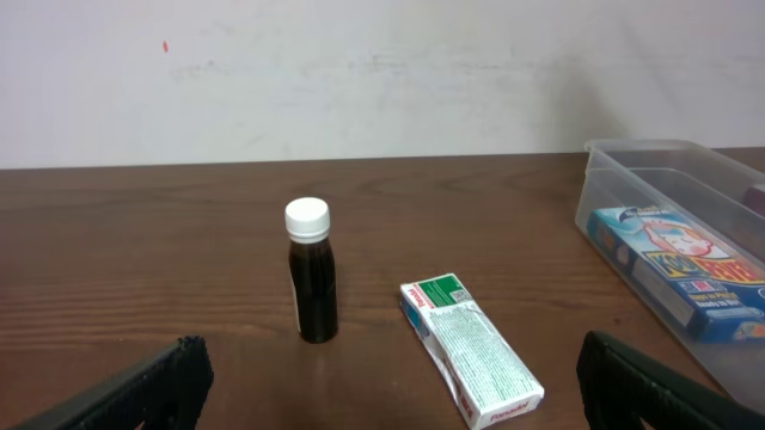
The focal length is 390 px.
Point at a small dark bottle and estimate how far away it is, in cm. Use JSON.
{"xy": [306, 213], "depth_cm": 25.8}
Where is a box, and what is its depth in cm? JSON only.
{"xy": [495, 388], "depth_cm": 24.2}
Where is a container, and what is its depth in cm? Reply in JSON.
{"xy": [721, 185], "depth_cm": 38.1}
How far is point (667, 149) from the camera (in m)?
0.415
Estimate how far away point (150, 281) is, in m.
0.366
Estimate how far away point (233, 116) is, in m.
0.563
